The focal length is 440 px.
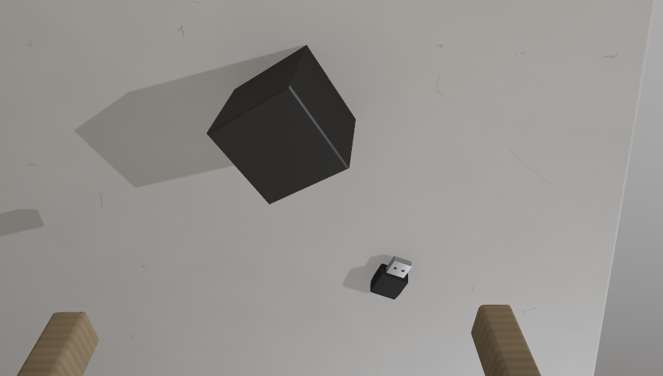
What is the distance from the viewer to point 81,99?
231mm

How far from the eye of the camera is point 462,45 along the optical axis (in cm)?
19.2

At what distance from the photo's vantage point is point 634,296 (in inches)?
56.57

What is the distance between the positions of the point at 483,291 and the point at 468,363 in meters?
0.085

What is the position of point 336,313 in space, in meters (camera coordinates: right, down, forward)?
(0.004, 0.091, 0.320)

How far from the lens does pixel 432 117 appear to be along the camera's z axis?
21.5cm

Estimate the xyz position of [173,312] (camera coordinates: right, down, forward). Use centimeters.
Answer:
(-12.3, 9.6, 34.2)

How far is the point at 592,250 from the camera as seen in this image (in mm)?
256

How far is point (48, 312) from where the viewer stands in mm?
361

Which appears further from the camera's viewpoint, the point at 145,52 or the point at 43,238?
the point at 43,238

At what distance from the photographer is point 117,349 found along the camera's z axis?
0.387 metres

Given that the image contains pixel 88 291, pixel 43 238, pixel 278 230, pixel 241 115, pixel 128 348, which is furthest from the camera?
pixel 128 348

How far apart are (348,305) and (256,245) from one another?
0.265 ft

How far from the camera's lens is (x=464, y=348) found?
330 millimetres

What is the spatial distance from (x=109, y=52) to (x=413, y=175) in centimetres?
16.5

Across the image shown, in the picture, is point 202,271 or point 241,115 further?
point 202,271

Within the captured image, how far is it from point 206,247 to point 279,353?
0.126 meters
